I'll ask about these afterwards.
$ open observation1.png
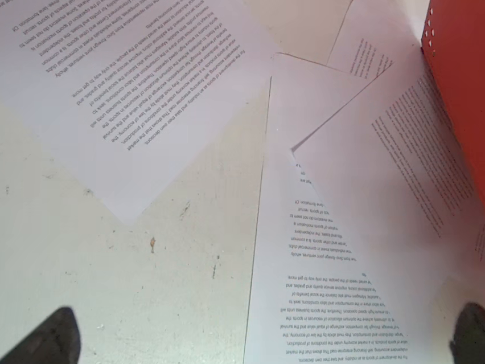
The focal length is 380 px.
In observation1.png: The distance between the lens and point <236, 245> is 34.7 centimeters.
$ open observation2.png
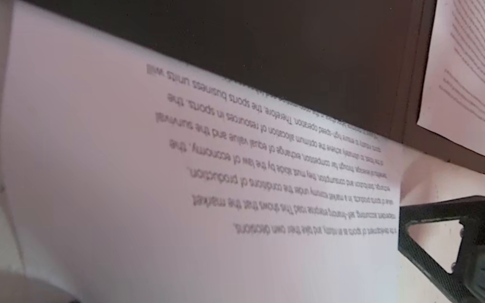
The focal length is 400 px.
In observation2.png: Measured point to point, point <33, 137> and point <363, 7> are 14.6 centimeters apart.
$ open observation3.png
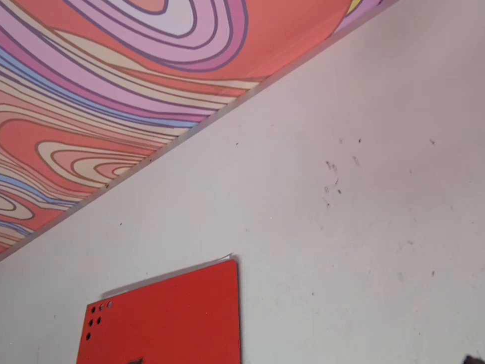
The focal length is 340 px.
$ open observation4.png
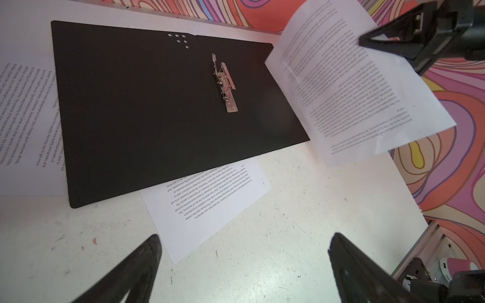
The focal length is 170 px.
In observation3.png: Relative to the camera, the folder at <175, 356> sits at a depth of 37.5 centimeters.
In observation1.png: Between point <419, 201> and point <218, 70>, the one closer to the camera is point <218, 70>.
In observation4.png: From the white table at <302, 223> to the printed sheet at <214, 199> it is 19.1 centimeters.
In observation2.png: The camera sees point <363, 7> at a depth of 17.6 centimeters.
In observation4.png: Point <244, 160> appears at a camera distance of 34.8 centimeters.
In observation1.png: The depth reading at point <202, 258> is 33.6 centimeters.
